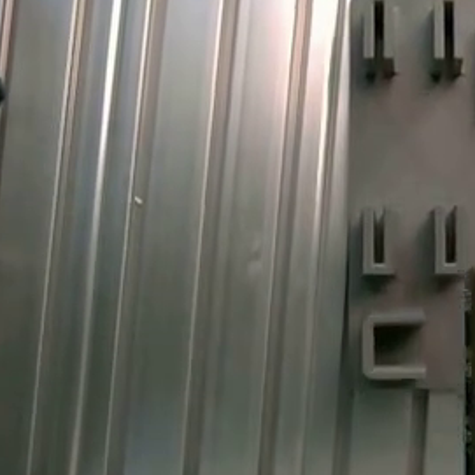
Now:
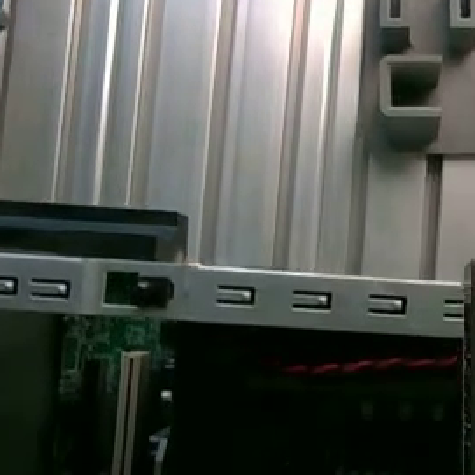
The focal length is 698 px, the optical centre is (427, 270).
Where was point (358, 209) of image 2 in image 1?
[343, 442]
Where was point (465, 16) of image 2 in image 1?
[450, 261]
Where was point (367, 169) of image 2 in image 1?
[352, 403]
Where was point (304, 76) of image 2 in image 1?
[287, 305]
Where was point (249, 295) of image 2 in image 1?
out of view
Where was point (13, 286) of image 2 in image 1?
out of view
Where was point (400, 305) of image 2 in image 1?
out of view
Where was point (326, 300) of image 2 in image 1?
out of view
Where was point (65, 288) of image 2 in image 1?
out of view
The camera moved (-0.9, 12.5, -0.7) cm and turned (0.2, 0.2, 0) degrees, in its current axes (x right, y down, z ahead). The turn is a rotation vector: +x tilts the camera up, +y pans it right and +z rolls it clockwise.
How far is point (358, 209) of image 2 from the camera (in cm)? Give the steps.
Match in image 1: (343, 442)
Lens distortion: small
Without the rotation = (343, 442) rotated by (-0.2, -0.2, 0) degrees = (340, 445)
Shift in y = 445 - 209 = 236 px
Pixels from centre = 445 - 270 = 175 px
Depth = (focal length × move down - pixels from centre × move ahead) / shift = (698 × 12.5 - 175 × (-0.7)) / 236 = (8725 - (-122.5)) / 236 = 8847.5 / 236 = 37.5 cm
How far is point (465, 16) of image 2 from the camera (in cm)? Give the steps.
Match in image 1: (450, 261)
Lens distortion: small
Without the rotation = (450, 261) rotated by (-0.2, -0.2, 0) degrees = (448, 263)
Shift in y = 263 - 16 = 247 px
Pixels from centre = 263 - 270 = -7 px
Depth = (focal length × move down - pixels from centre × move ahead) / shift = (698 × 12.5 - (-7) × (-0.7)) / 247 = (8725 - 4.9) / 247 = 8720.1 / 247 = 35.3 cm
